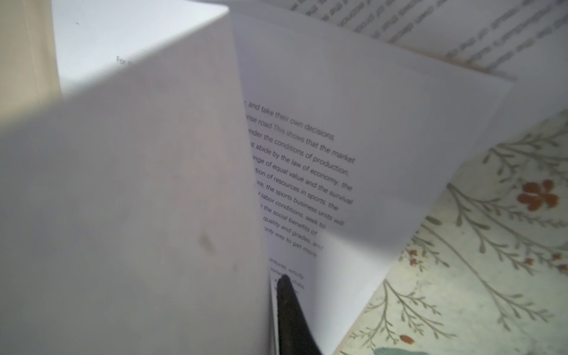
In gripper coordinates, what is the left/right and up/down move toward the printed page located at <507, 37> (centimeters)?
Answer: It's 9.1 cm right and 9.7 cm up in the gripper's frame.
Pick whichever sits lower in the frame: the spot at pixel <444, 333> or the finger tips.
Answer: The spot at pixel <444, 333> is lower in the frame.
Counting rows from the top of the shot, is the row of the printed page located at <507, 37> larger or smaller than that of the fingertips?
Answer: The row number is smaller for the printed page located at <507, 37>.
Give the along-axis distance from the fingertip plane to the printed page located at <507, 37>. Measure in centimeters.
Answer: Approximately 2.8 cm.
